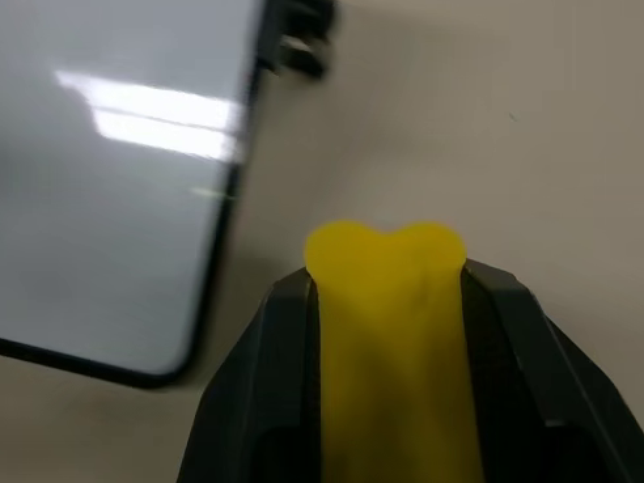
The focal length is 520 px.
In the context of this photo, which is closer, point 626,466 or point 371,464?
point 626,466

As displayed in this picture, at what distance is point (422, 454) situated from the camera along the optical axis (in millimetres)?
80

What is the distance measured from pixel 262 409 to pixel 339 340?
27 millimetres

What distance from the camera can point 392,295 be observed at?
3.66 inches

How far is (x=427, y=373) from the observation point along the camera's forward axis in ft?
0.285

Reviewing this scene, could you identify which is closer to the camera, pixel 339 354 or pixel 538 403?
pixel 538 403

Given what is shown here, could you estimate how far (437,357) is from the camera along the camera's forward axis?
0.088 meters

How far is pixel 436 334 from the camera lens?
90 millimetres

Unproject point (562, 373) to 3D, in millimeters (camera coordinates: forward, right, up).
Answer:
(66, 31, -17)

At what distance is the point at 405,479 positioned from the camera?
0.078 meters

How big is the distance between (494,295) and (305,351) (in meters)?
0.031

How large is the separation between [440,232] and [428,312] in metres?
0.017

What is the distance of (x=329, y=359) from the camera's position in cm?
8.7

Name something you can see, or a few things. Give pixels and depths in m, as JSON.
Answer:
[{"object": "yellow eraser", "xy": [388, 355], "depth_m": 0.088}]

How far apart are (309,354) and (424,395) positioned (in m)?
0.023

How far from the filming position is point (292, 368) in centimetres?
6.8

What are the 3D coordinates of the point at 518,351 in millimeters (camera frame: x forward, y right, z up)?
(68, 26, -15)
